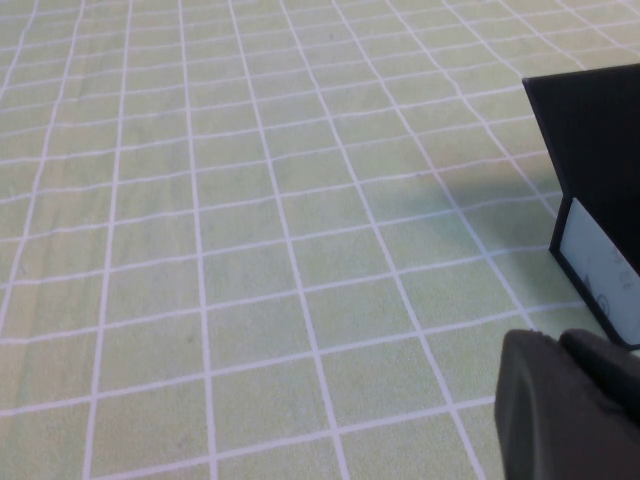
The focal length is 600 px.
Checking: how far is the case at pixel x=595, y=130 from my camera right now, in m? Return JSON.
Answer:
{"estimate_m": 0.266}
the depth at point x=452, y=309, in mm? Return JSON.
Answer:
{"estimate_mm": 280}
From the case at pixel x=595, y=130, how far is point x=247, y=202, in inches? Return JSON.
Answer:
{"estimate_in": 7.2}
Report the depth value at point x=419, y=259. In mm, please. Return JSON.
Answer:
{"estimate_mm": 306}
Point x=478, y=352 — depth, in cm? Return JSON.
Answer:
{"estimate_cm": 26.1}
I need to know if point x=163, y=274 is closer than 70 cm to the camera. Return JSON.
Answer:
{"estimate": true}
